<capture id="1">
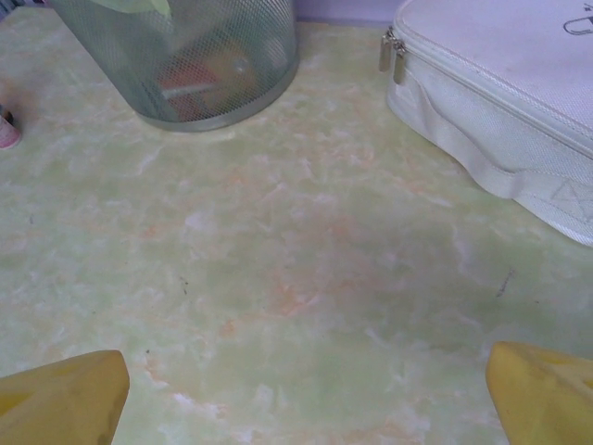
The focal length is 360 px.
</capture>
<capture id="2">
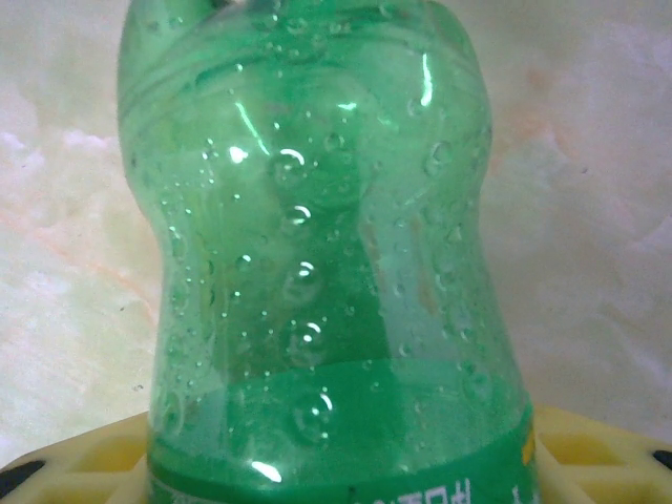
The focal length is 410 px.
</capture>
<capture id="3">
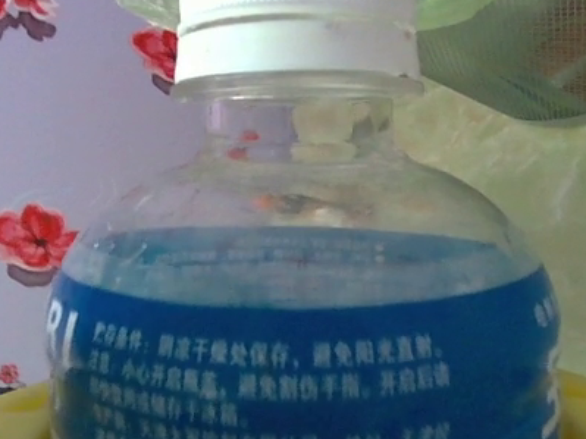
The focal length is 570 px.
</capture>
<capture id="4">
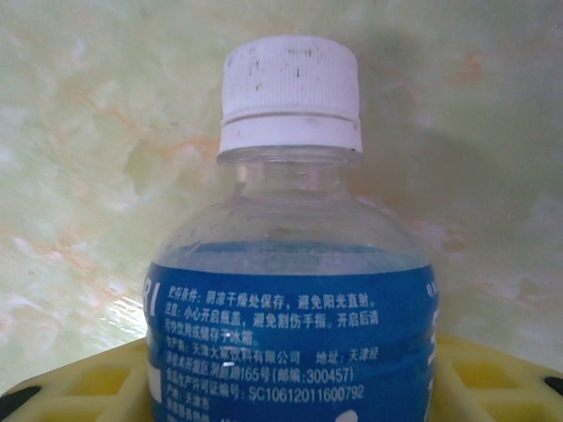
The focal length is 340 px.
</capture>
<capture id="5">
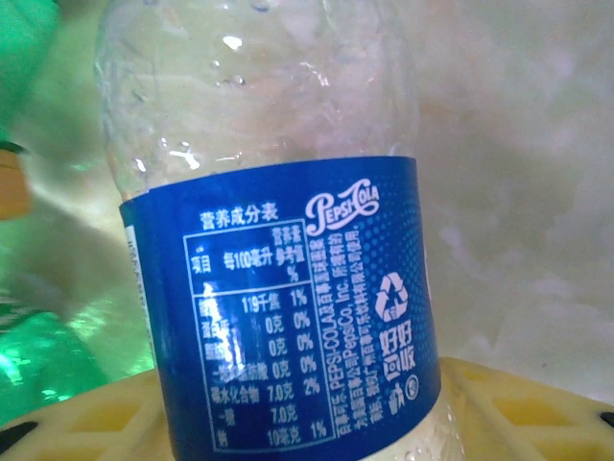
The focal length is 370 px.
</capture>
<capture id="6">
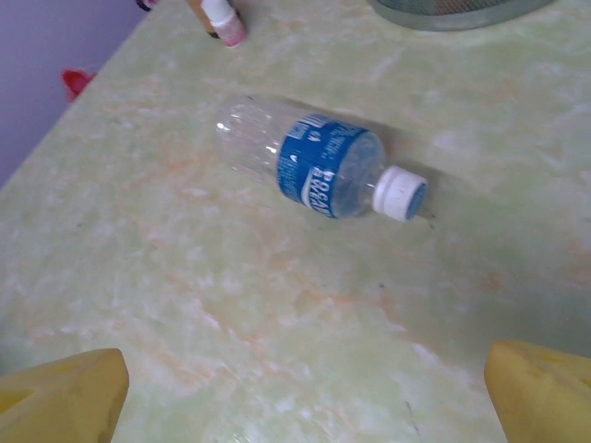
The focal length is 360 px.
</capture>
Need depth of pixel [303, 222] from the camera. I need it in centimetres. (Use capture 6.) 27.8 cm.
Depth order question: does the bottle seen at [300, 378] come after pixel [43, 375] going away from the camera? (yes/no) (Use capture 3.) No.
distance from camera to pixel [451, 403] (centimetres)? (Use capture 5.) 7.5 cm.
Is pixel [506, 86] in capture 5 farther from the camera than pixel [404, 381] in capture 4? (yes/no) Yes.
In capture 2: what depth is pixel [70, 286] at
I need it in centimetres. 11.3 cm.
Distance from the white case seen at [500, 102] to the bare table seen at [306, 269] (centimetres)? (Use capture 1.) 18.6 cm.
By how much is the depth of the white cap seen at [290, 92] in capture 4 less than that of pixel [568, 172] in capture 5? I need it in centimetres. 3.7 cm.
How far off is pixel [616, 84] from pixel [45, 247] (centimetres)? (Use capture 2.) 15.9 cm.
